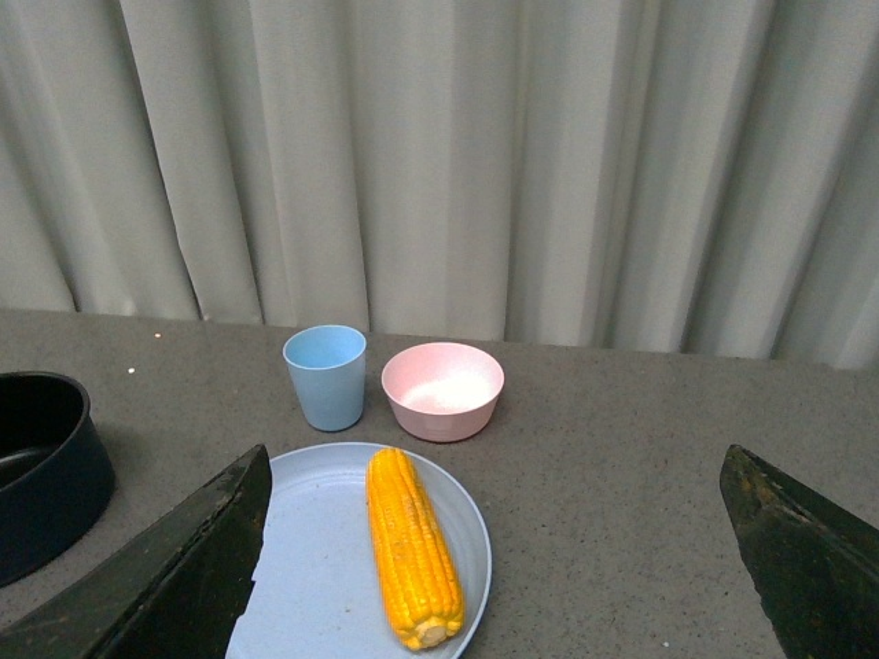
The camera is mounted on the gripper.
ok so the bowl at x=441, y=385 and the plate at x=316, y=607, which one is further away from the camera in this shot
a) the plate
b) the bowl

b

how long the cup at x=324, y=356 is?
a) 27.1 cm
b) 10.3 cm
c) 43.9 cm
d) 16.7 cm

b

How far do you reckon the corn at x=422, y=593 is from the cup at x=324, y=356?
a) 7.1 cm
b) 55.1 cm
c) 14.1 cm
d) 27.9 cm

d

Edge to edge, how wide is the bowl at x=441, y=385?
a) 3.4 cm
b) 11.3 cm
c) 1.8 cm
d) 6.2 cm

b

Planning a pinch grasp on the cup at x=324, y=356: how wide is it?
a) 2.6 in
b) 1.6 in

a

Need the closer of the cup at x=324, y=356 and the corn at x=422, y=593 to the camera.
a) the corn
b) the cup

a

